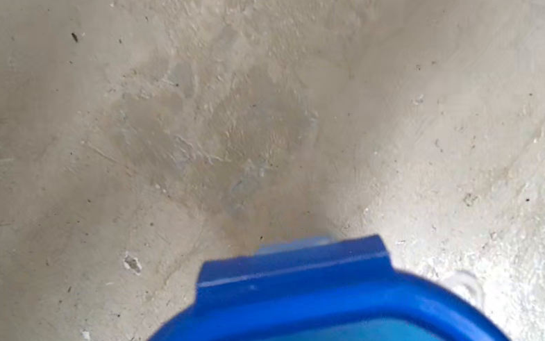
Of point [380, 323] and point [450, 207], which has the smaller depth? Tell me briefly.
Looks like point [380, 323].
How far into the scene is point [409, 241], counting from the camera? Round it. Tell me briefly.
Estimated at 0.22 m.
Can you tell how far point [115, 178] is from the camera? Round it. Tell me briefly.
Point [115, 178] sits about 0.23 m away.
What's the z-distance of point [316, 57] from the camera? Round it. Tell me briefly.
Approximately 0.23 m.
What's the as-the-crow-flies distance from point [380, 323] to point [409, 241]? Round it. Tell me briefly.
It comes to 0.15 m.
